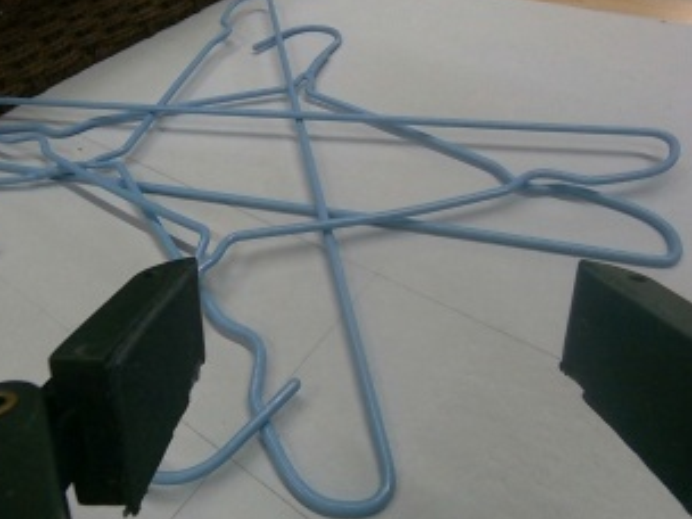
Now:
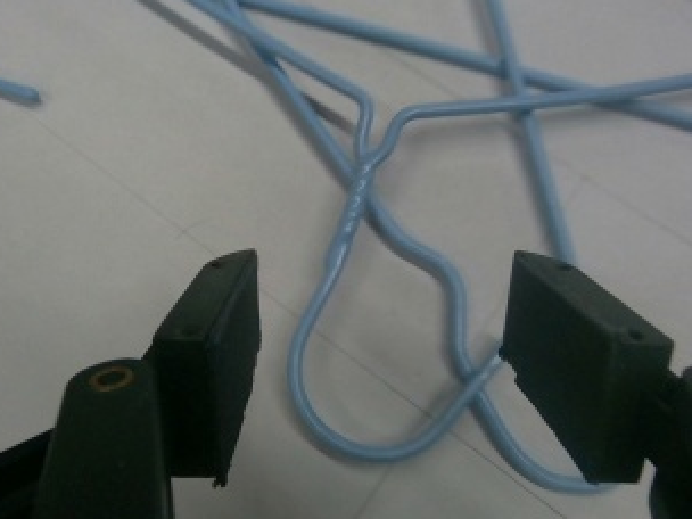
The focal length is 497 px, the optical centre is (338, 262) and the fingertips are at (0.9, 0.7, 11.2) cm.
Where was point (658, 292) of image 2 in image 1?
[431, 348]
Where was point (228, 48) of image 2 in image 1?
[130, 216]
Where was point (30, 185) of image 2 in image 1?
out of view
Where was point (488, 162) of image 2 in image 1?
[302, 270]
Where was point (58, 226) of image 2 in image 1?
out of view
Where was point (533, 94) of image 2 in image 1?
[332, 221]
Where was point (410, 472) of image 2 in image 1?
[202, 505]
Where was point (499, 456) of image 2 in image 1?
[282, 486]
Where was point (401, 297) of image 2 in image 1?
[221, 366]
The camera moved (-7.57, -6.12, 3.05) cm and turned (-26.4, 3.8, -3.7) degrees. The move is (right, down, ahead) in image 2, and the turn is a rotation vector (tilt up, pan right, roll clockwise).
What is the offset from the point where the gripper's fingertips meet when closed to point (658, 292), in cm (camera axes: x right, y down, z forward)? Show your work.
In image 1: (431, 348)
Lens distortion: small
Corrected for the turn = (431, 348) rotated by (26.4, -3.8, 3.7) degrees = (400, 119)
Parallax in x = 400 - 658 = -258 px
Pixels from centre = 400 - 338 = 62 px
Depth = (focal length * move right - pixels from centre * move ahead) / parallax = (497 * (-7.57) - 62 * 3.05) / (-258) = (-3762.29 - 189.1) / (-258) = -3951.39 / (-258) = 15.3 cm
Right of the camera: about 10.0 cm
Down from the camera: about 0.9 cm
From the fingertips = (right, down, depth) - fingertips = (10.0, 0.9, 15.3) - (0.9, 0.7, 11.2) = (9.1, 0.2, 4.1) cm
If I closed now, would that point be between the fingertips? no
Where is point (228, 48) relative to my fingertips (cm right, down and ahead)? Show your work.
In image 1: (130, 216)
Lens distortion: small
Corrected for the turn = (130, 216) rotated by (26.4, -3.8, 3.7) degrees = (60, -71)
Parallax in x = 60 - 228 = -168 px
Pixels from centre = 60 - 338 = -278 px
Depth = (focal length * move right - pixels from centre * move ahead) / parallax = (497 * (-7.57) - (-278) * 3.05) / (-168) = (-3762.29 - (-847.9)) / (-168) = -2914.39 / (-168) = 17.3 cm
Right of the camera = (x - centre x) * depth / focal length = (228 - 338) * 17.3 / 497 = -3.8 cm
Down from the camera = (y - centre y) * depth / focal length = (48 - 262) * 17.3 / 497 = -7.4 cm
From the fingertips = (right, down, depth) - fingertips = (-3.8, -7.4, 17.3) - (0.9, 0.7, 11.2) = (-4.7, -8.1, 6.1) cm
If I closed now, would that point be between the fingertips? no
